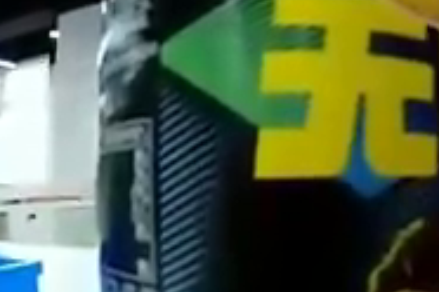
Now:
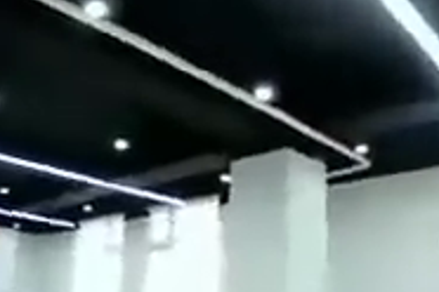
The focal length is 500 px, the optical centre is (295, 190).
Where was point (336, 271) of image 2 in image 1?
hidden
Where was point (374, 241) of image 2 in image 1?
hidden
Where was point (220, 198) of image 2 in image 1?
[50, 57]
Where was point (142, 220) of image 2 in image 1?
out of view
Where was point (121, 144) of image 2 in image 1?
out of view
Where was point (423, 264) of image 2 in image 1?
hidden
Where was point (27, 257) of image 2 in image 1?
out of view
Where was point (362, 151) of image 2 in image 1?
hidden
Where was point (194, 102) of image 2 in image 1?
out of view
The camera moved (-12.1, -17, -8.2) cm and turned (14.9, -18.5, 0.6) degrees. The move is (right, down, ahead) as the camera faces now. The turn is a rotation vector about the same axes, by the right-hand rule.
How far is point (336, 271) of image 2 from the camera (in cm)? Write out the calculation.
Match in image 1: hidden, so can't triangulate
Depth by eye ~ 557.0 cm
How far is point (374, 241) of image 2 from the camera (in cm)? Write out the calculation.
Match in image 1: hidden, so can't triangulate
Depth by eye ~ 546.8 cm
